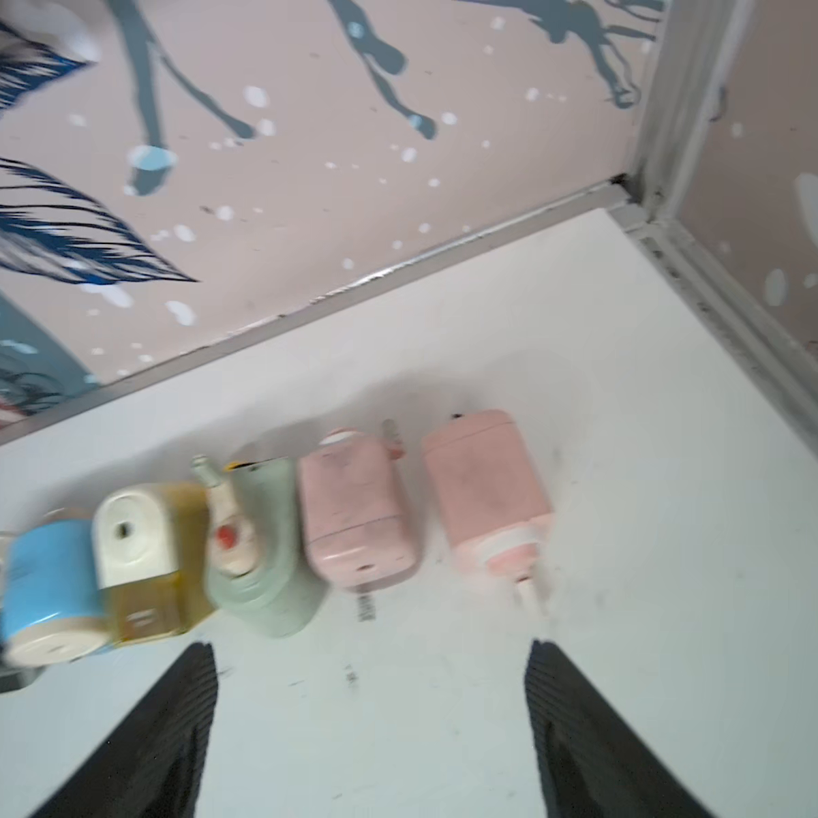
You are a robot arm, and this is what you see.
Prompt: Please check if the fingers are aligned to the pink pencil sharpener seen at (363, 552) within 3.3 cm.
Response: No.

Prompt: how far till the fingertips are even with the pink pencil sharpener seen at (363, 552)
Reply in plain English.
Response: Looks like 11.9 cm.

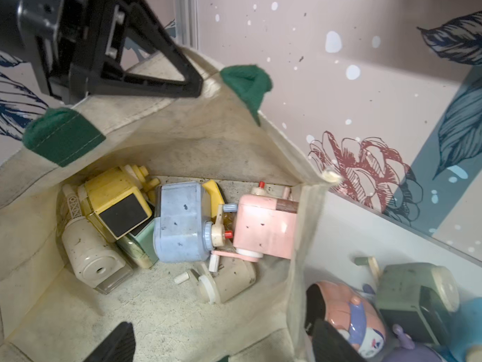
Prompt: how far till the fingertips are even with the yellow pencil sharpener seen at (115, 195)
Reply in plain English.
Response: Looks like 17.2 cm.

